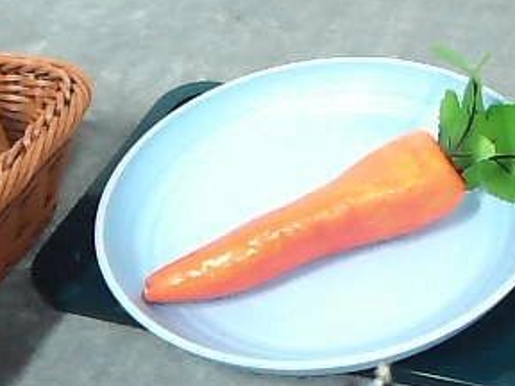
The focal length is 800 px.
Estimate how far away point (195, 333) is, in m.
0.32
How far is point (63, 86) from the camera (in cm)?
37.0
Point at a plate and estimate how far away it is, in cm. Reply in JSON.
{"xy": [269, 134], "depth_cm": 40.8}
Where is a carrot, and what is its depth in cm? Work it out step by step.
Location: (403, 186)
Endpoints: (171, 301), (450, 162)
Size in the image = sqrt((450 - 171)^2 + (301 - 162)^2) = 312 px
Real size: about 12.9 cm
Distance = focal length * real size / size in the image = 800 * 12.9 / 312 = 33.1 cm
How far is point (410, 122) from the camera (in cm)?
40.1
